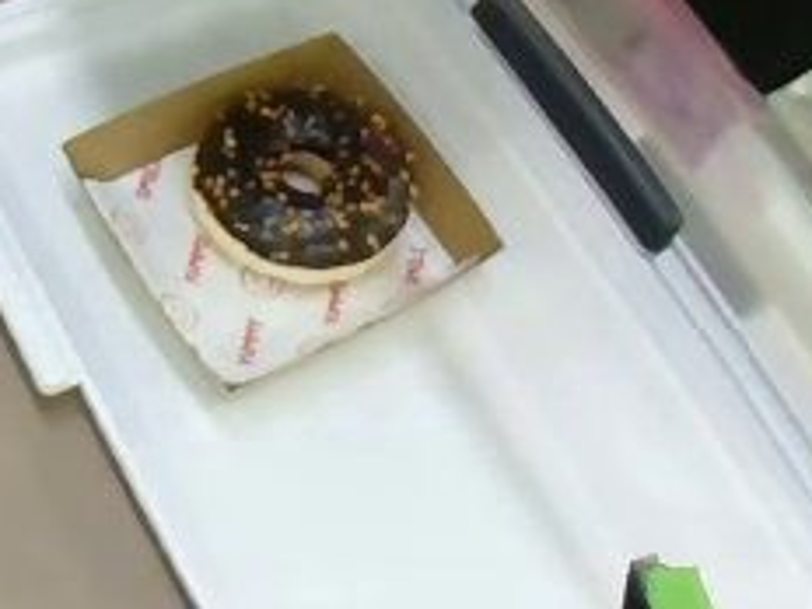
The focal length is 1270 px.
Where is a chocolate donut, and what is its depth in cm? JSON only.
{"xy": [302, 183], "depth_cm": 52.6}
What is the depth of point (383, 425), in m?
0.504
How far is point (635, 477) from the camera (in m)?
0.512
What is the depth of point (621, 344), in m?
0.544
